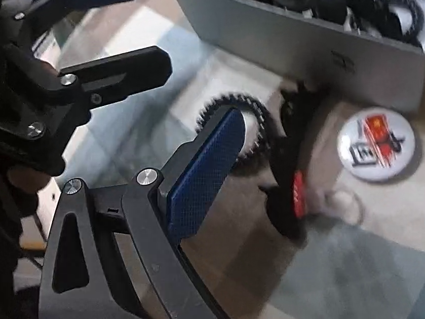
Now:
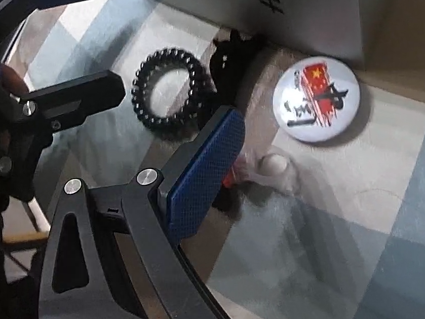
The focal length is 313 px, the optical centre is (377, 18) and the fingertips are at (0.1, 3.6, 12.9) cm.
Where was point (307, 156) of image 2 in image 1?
[369, 192]
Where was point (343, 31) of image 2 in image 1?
[404, 90]
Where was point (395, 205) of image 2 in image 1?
out of view
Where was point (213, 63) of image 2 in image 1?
[282, 111]
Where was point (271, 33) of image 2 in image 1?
[335, 86]
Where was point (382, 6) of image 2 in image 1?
out of view
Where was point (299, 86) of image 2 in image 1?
[361, 133]
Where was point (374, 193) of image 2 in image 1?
out of view
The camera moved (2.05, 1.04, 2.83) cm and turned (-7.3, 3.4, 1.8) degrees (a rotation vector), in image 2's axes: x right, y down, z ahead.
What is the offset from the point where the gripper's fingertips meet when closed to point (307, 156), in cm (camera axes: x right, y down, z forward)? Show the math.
Match in image 1: (369, 192)
Lens distortion: too large to triangulate
Estimated depth ≈ 12.9 cm
Right of the camera ≈ -3.1 cm
Down from the camera ≈ 6.2 cm
Offset = (right, down, depth) − fingertips = (-3.1, 6.2, 12.9) − (0.1, 3.6, 12.9) = (-3.2, 2.6, 0.0) cm
Between the fingers? no
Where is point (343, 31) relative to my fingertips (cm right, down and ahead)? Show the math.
Match in image 1: (404, 90)
Lens distortion: small
With the camera's turn undone = (404, 90) rotated by (7.3, -3.4, -1.8) degrees = (387, 48)
Disparity in x = 387 − 343 = 44 px
Pixels from centre = 387 − 377 = 10 px
Depth = (focal length × move right − pixels from centre × move ahead) / disparity = (313 × 2.05 − 10 × 2.83) / 44 = (641.65 − 28.3) / 44 = 613.35 / 44 = 13.9 cm
Right of the camera = (x − centre x) × depth / focal length = (343 − 377) × 13.9 / 313 = -1.5 cm
Down from the camera = (y − centre y) × depth / focal length = (31 − 18) × 13.9 / 313 = 0.6 cm
Offset = (right, down, depth) − fingertips = (-1.5, 0.6, 13.9) − (0.1, 3.6, 12.9) = (-1.6, -3.0, 1.0) cm
Between the fingers? no
